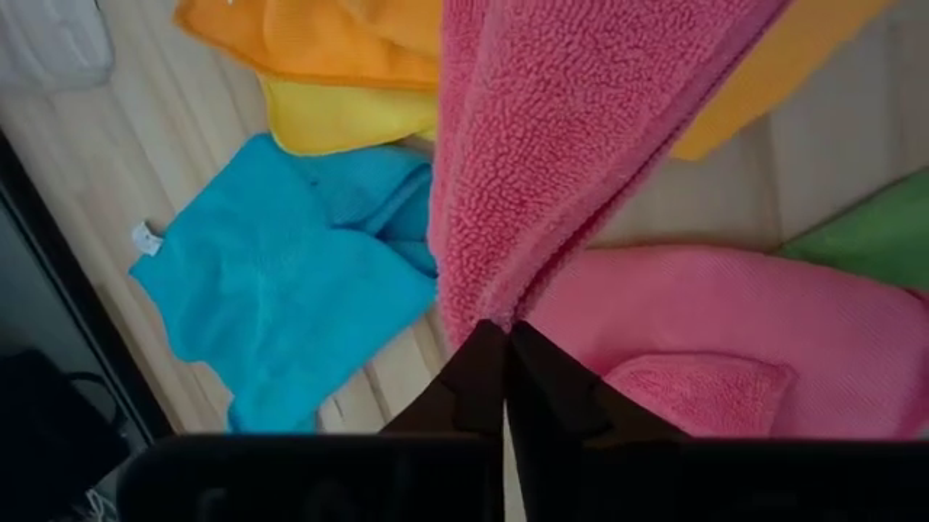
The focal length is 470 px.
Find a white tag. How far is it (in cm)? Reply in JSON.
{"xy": [147, 241], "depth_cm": 35.6}
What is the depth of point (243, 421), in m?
0.39
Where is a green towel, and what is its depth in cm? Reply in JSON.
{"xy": [868, 244], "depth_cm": 21.9}
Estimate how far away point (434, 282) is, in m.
0.29
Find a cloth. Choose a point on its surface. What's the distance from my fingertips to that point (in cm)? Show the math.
Where the fingertips would meet: at (511, 347), depth ≈ 11.0 cm
Cloth: at (285, 290), depth ≈ 32.4 cm
Forward = object depth − fingertip depth = 32.4 − 11.0 = 21.4 cm
Right of the fingertips ≈ -13.6 cm
Down from the fingertips ≈ -0.1 cm
Total distance = √(forward² + right² + down²) = √(21.4² + (-13.6)² + (-0.1)²) = 25.4 cm
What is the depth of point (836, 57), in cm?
20.6
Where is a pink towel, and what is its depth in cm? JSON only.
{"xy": [759, 345], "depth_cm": 22.4}
